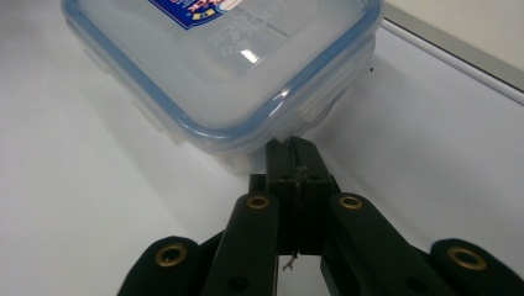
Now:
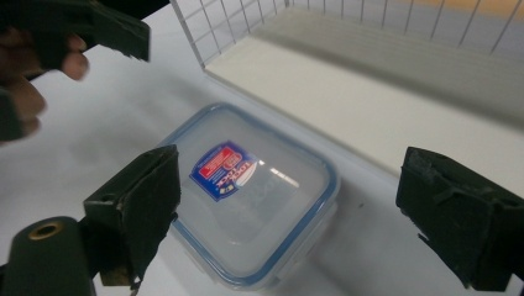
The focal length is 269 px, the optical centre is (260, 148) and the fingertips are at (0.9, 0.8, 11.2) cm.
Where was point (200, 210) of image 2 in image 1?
[159, 41]
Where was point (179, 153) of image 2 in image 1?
out of view
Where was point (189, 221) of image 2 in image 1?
[144, 60]
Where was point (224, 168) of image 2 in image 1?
out of view
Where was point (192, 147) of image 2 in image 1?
out of view
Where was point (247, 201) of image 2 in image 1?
[235, 30]
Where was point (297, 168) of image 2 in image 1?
out of view
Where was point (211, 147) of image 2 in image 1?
out of view
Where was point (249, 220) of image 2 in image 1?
[236, 53]
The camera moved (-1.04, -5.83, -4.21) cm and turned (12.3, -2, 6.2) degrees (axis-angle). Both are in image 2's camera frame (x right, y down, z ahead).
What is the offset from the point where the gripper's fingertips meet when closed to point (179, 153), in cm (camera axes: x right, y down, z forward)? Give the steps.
Same point in image 1: out of view, so can't triangulate
Estimated depth ≈ 19.0 cm
Right of the camera = (x − centre x) × depth ÷ focal length = (179 − 260) × 19.0 ÷ 269 = -5.7 cm
Down from the camera = (y − centre y) × depth ÷ focal length = (153 − 148) × 19.0 ÷ 269 = 0.4 cm
From the fingertips = (right, down, depth) − fingertips = (-5.7, 0.4, 19.0) − (0.9, 0.8, 11.2) = (-6.6, -0.4, 7.8) cm
Between the fingers? no
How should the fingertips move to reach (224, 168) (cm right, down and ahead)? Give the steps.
Same point in image 1: out of view, so can't triangulate
Estimated depth ≈ 17.2 cm
Right of the camera = (x − centre x) × depth ÷ focal length = (224 − 260) × 17.2 ÷ 269 = -2.3 cm
Down from the camera = (y − centre y) × depth ÷ focal length = (168 − 148) × 17.2 ÷ 269 = 1.3 cm
From the fingertips = (right, down, depth) − fingertips = (-2.3, 1.3, 17.2) − (0.9, 0.8, 11.2) = (-3.2, 0.5, 6.0) cm
Between the fingers? no
